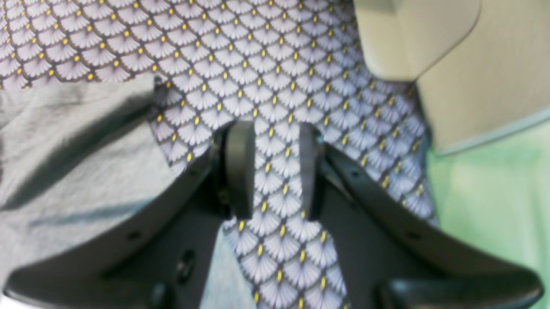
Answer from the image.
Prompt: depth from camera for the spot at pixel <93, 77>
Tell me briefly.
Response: I'd estimate 23.3 cm.

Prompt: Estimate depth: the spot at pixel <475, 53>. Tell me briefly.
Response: It's about 22.2 cm away.

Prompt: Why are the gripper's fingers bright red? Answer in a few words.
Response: They're black, not red.

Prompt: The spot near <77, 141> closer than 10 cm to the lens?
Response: Nope.

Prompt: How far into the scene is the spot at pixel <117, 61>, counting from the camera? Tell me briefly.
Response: The spot at pixel <117, 61> sits about 24.2 cm away.

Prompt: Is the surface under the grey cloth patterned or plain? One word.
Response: Patterned

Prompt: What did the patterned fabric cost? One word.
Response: Unknown

